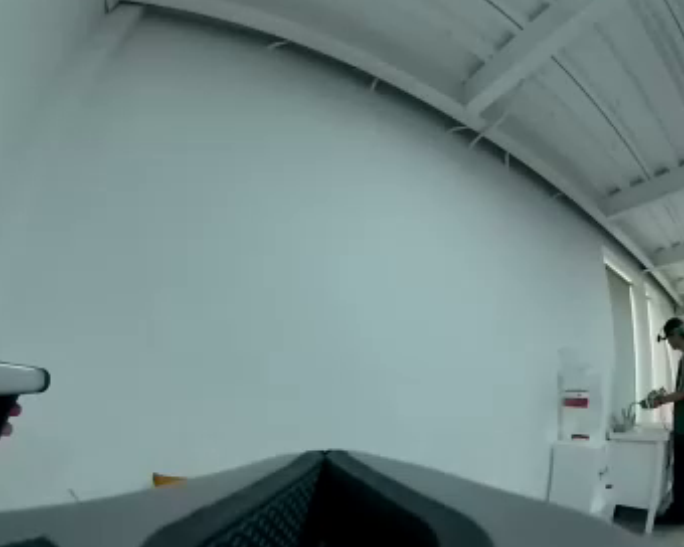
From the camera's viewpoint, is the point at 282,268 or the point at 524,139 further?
the point at 524,139

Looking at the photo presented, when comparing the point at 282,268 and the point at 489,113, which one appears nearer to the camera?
the point at 282,268

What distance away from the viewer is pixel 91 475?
24.14 inches

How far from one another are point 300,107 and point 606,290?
2901mm

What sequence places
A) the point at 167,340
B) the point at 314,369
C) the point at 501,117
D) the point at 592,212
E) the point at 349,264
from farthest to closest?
the point at 592,212, the point at 501,117, the point at 349,264, the point at 314,369, the point at 167,340

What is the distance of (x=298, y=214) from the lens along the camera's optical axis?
1162 millimetres

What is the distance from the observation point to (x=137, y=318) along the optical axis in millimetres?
808

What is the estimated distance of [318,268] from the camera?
1.137 meters

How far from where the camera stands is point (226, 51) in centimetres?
122.5

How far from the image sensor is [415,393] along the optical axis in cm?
117.2

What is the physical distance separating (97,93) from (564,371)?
2.740 meters

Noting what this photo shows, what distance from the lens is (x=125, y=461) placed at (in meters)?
0.665

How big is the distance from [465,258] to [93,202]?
1603 mm

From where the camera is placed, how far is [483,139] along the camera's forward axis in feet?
6.260

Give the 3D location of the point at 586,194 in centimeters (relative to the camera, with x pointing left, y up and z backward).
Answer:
(-203.6, 68.8, -213.8)

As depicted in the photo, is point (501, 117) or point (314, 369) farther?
point (501, 117)

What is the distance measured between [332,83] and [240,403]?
1.533m

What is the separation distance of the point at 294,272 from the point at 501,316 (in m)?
1.134

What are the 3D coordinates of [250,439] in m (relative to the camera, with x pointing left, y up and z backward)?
(0.291, -0.528, -0.864)

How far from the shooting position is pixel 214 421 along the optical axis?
2.727 feet

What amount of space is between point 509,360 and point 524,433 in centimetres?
42.2

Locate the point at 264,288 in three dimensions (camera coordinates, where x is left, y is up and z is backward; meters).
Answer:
(0.267, -0.051, -1.027)

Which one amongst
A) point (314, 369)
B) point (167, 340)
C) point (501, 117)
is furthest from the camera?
point (501, 117)
